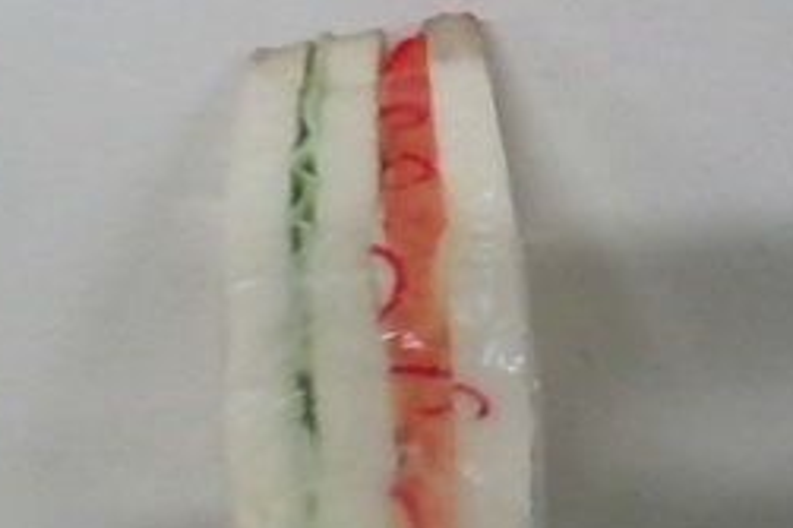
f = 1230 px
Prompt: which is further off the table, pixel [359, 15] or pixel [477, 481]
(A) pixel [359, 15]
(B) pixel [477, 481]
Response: B

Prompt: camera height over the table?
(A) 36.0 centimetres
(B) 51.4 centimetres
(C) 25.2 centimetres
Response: C

